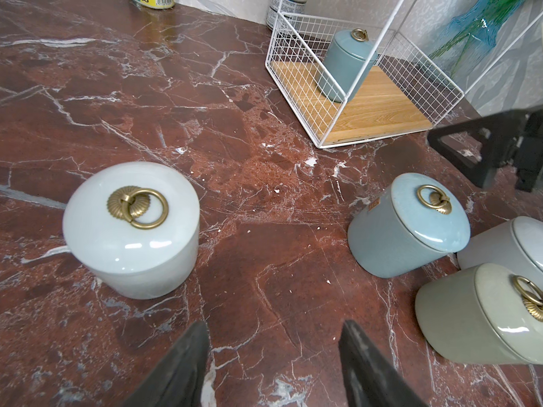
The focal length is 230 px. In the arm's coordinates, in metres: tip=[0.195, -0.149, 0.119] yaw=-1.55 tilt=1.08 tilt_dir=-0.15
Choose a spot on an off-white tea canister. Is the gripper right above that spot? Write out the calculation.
Off-white tea canister: at (131, 211)
Spot straight below the gripper: (233, 348)
Gap right in the picture ≈ -0.076 m
Gap up in the picture ≈ 0.058 m
Picture right, in the arm's axes = (cos(yaw), sin(yaw)) = (cos(-1.55), sin(-1.55)) = (0.021, -1.000)
Picture up, in the arm's axes = (-sin(yaw), cos(yaw)) = (1.000, 0.021)
Move = gap right × picture right + gap up × picture up = -0.076 × (0.021, -1.000) + 0.058 × (1.000, 0.021) = (0.056, 0.077) m
Target = tip + move = (0.195, -0.149) + (0.056, 0.077) = (0.251, -0.072) m
Length of the move = √(0.056² + 0.077²) = 0.095 m
Lined up (within 0.02 m)? 0.095 ≥ 0.02, so no
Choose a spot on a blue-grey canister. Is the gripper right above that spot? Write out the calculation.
Blue-grey canister: at (412, 226)
Spot straight below the gripper: (233, 348)
Gap right in the picture ≈ 0.135 m
Gap up in the picture ≈ 0.081 m
Picture right, in the arm's axes = (cos(yaw), sin(yaw)) = (cos(-1.55), sin(-1.55)) = (0.021, -1.000)
Picture up, in the arm's axes = (-sin(yaw), cos(yaw)) = (1.000, 0.021)
Move = gap right × picture right + gap up × picture up = 0.135 × (0.021, -1.000) + 0.081 × (1.000, 0.021) = (0.084, -0.133) m
Target = tip + move = (0.195, -0.149) + (0.084, -0.133) = (0.279, -0.282) m
Length of the move = √(0.084² + (-0.133)²) = 0.157 m
Lined up (within 0.02 m)? 0.157 ≥ 0.02, so no
